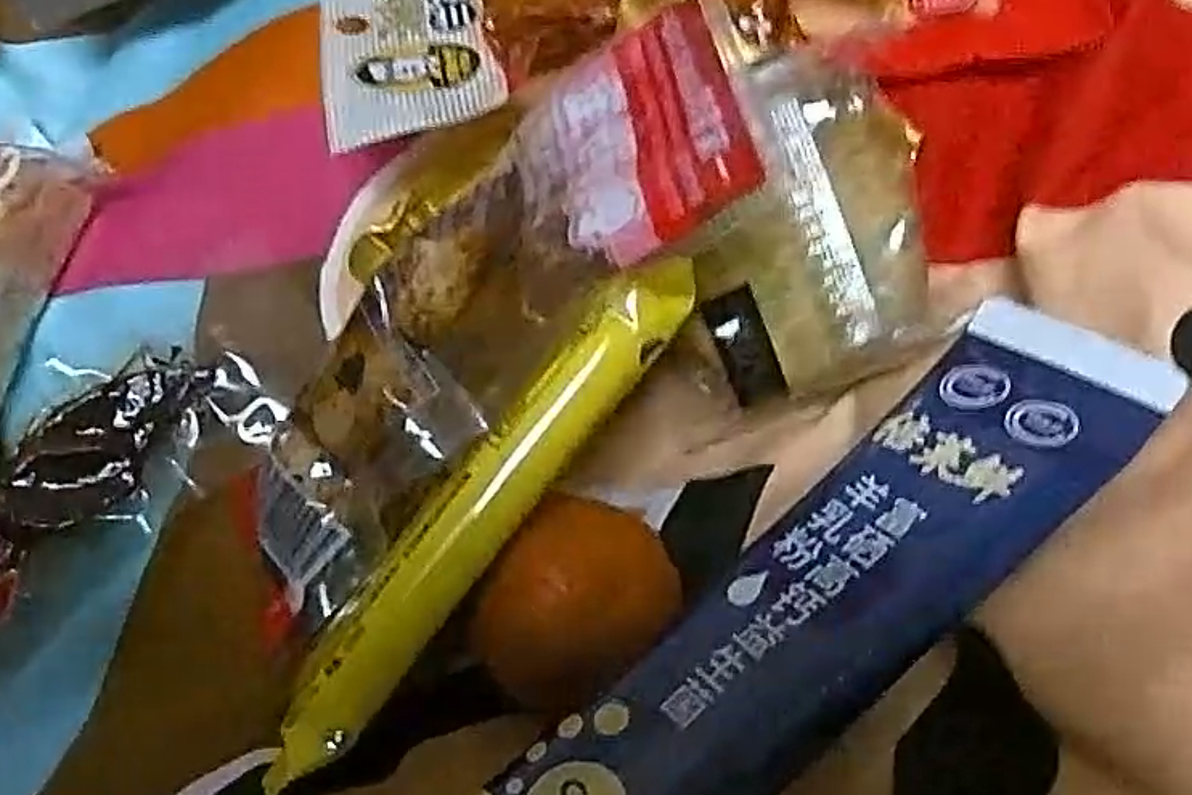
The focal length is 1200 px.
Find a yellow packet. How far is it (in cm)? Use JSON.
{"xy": [347, 675], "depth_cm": 18.4}
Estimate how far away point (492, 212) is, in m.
0.196
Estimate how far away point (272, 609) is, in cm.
22.6
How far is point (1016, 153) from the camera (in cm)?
21.4
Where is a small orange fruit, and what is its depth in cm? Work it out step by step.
Pixel: (580, 588)
Opposite edges: (494, 675), (646, 523)
Size in the image = sqrt((646 - 494)^2 + (675 - 523)^2) = 215 px
True size ≈ 3.6 cm
Distance = focal length * true size / size in the image = 1200 * 3.6 / 215 = 20.1 cm
